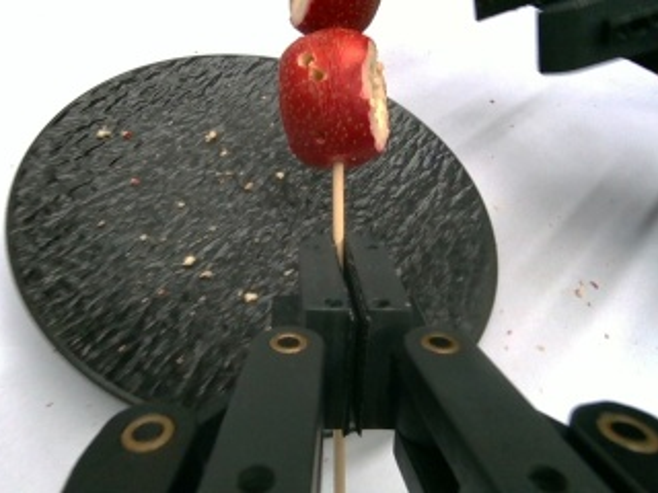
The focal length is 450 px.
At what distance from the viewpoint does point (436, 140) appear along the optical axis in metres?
0.247

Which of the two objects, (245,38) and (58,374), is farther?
(245,38)

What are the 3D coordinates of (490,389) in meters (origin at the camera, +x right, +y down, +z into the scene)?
(0.022, 0.020, 0.063)

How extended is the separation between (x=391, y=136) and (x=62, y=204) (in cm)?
16.7

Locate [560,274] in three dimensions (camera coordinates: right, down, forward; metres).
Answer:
(0.120, 0.014, 0.242)

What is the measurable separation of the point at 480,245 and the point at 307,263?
5.37 inches

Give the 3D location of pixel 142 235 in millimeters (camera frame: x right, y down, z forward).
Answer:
(-77, -5, 179)

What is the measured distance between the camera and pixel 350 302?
0.090 m

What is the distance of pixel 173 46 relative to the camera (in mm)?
280

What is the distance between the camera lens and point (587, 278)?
245mm

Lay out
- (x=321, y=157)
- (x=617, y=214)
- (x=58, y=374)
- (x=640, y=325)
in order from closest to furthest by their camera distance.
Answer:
(x=321, y=157) → (x=58, y=374) → (x=640, y=325) → (x=617, y=214)

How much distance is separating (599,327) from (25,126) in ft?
0.987

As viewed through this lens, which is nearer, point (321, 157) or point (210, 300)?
point (321, 157)

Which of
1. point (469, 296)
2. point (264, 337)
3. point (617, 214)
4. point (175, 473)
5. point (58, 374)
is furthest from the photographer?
point (617, 214)

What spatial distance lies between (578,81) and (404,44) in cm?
14.8

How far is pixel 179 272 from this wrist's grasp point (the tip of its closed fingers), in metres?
0.085

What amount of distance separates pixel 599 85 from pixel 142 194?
372 mm

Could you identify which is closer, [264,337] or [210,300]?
[264,337]

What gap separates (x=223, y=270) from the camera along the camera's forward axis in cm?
18.2

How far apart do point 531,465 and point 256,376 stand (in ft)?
0.116

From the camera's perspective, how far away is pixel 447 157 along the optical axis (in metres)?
0.241

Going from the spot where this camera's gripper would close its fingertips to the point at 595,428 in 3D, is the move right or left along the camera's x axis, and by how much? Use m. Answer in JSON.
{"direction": "right", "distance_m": 0.034}

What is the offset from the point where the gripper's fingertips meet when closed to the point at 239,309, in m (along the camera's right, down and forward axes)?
(-0.035, 0.017, 0.058)

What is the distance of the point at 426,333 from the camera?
2.97 inches

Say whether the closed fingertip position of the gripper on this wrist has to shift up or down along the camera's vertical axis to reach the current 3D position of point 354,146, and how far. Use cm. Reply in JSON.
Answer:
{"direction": "up", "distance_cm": 2.9}

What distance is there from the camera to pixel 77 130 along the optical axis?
192mm

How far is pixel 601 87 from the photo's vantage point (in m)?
0.379
